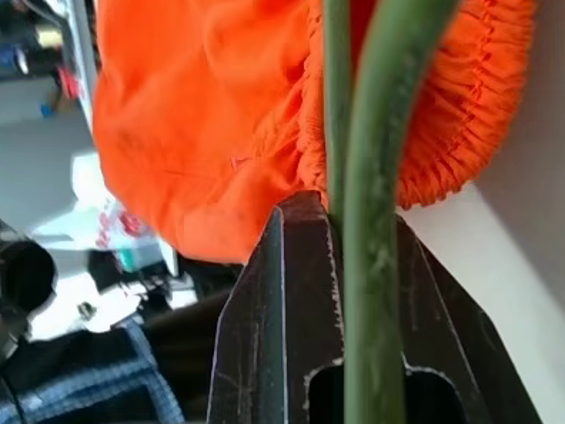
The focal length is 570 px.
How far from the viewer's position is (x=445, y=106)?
10.2cm

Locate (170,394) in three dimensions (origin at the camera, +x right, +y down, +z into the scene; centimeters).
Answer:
(-16.1, 26.3, 82.5)

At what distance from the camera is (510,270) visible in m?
0.138

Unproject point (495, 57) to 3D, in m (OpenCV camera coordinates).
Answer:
(0.037, -0.027, 0.096)

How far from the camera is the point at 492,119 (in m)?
0.101

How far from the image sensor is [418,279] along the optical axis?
0.069 m

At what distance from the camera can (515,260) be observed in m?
0.136

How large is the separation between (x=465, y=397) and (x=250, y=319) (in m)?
0.025

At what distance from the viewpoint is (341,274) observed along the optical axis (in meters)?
0.068

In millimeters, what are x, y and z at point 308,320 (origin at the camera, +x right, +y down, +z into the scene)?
(3, 12, 63)

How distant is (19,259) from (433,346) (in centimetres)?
44.5

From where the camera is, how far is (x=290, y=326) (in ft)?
0.204

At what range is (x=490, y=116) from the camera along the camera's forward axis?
100 mm

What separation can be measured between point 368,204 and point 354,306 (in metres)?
0.013

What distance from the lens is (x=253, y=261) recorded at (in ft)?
0.243
